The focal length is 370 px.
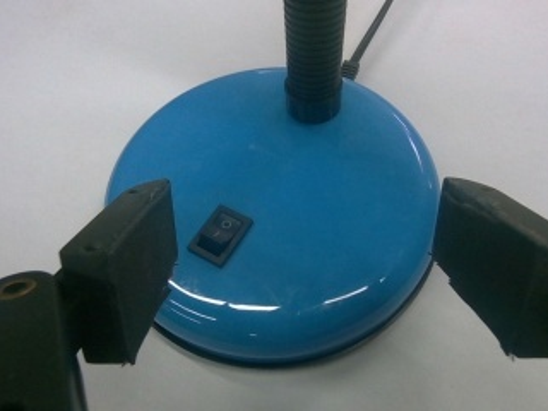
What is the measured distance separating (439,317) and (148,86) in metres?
0.194

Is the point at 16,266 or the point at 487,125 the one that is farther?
the point at 487,125

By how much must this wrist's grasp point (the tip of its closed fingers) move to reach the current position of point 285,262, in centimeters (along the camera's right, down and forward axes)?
(-0.6, 1.3, 1.7)

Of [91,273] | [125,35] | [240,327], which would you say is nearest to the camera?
[91,273]

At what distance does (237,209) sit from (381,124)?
7.3 cm

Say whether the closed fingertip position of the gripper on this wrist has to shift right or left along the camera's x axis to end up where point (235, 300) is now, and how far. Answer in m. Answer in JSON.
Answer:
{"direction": "left", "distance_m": 0.023}

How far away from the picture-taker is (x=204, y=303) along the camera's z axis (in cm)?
12.4

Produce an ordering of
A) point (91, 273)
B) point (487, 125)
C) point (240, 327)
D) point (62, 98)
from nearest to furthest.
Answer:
1. point (91, 273)
2. point (240, 327)
3. point (487, 125)
4. point (62, 98)

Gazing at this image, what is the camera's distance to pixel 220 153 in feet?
0.511

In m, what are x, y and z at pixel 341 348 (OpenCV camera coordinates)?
(0.024, 0.050, 0.130)

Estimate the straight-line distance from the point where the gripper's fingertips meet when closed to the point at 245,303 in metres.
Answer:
0.034

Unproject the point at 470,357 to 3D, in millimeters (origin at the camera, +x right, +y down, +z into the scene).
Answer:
(70, 54, 131)

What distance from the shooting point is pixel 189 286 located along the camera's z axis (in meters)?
0.127

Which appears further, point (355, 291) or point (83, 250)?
point (355, 291)

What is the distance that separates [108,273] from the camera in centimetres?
6.7

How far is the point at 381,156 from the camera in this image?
5.93 inches

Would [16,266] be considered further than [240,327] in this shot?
Yes

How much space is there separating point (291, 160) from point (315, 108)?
0.082ft

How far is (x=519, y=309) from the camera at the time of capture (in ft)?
0.240

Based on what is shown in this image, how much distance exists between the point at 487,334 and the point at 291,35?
0.429ft

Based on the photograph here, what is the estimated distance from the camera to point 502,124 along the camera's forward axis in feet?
0.619

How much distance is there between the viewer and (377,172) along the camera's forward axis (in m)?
0.147

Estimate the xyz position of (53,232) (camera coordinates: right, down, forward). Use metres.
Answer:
(-0.100, 0.012, 0.169)

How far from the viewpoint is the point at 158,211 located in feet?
0.287

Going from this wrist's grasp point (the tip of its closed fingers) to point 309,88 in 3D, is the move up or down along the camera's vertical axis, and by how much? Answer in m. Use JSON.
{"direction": "up", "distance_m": 0.054}

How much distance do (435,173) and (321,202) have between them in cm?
5.0

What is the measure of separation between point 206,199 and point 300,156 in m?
0.042
